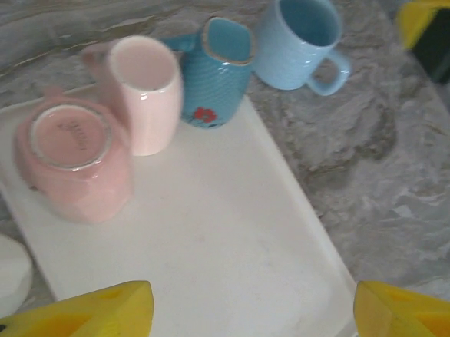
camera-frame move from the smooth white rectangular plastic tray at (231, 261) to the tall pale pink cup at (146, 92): 6.1 cm to the left, 15.4 cm up and 9.4 cm back
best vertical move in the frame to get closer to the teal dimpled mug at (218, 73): up
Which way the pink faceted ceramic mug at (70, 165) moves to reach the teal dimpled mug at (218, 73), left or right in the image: right.
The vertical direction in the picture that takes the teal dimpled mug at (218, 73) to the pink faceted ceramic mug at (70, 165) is down.
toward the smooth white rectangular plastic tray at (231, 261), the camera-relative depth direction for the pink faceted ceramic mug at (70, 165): farther
